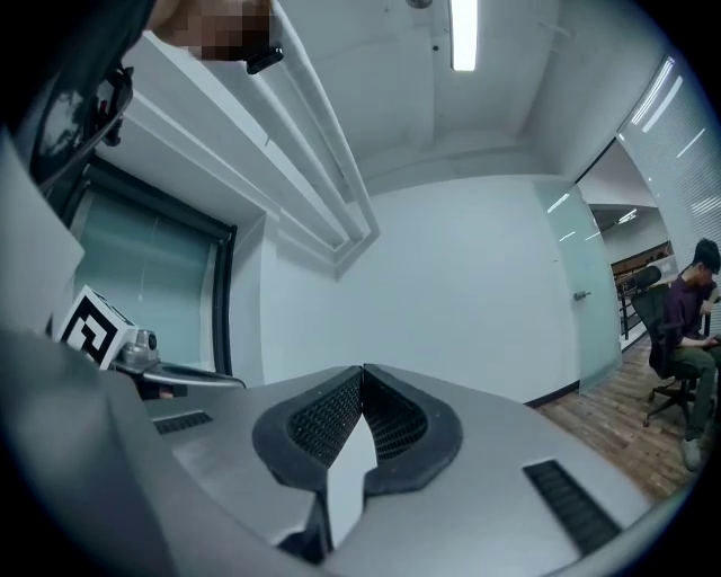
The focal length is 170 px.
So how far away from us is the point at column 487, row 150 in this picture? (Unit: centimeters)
163.1cm
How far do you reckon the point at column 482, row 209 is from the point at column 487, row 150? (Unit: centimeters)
116.6cm
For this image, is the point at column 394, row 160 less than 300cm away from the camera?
yes
